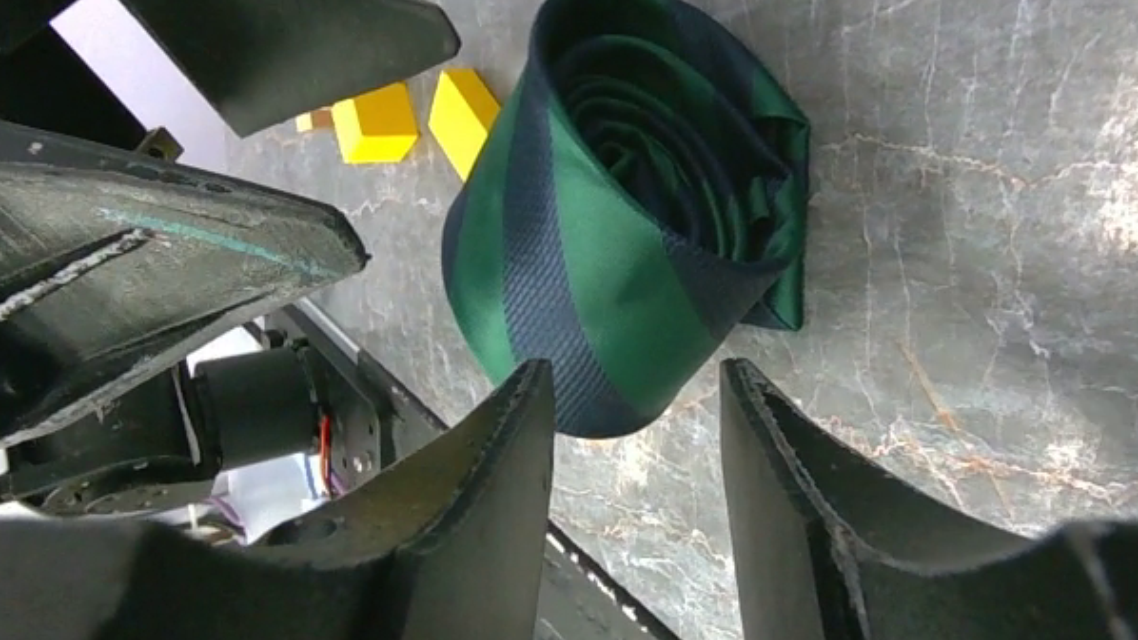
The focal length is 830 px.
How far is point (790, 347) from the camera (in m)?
0.20
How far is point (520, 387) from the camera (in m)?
0.12
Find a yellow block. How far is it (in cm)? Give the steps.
Position in the image: (467, 105)
Opposite edges: (444, 152), (477, 75)
Span in the image = √((477 - 444)² + (152 - 75)²) = 84 px
Physical span ≈ 3.0 cm
Depth = focal length × physical span / span in the image = 830 × 3.0 / 84 = 29.6 cm
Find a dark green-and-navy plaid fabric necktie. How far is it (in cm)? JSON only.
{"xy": [623, 235], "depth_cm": 15.1}
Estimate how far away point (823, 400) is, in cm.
19.3
